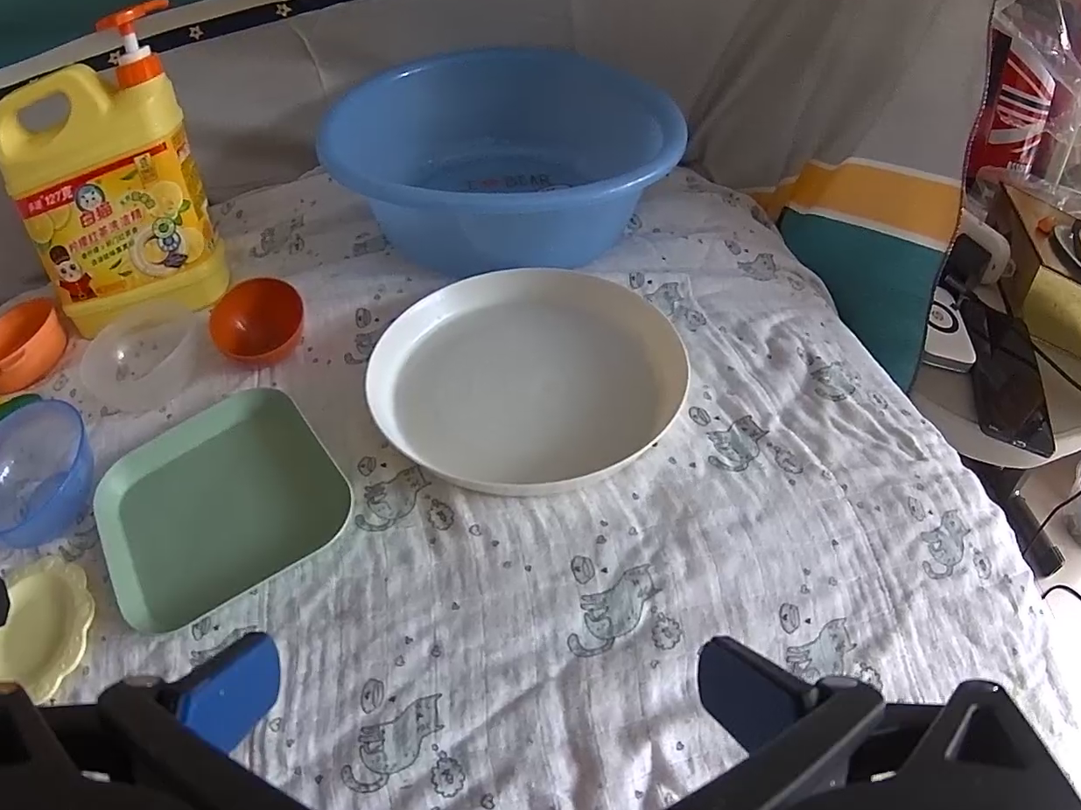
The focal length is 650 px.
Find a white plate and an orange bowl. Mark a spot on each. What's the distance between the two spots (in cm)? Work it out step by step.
White plate: at (517, 381), depth ~ 38.5 cm
Orange bowl: at (255, 323), depth ~ 42.0 cm
Offset in the image plane ~ 18.5 cm
Depth offset = 42.0 - 38.5 = 3.5 cm
Straight-line distance = sqrt(offset in the image plane**2 + depth offset**2) = sqrt(18.5**2 + 3.5**2) = 18.8 cm
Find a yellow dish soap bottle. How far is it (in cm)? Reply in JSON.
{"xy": [104, 188], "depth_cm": 37.2}
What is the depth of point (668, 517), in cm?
31.4
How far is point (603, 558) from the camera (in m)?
0.304
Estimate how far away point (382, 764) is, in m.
0.252
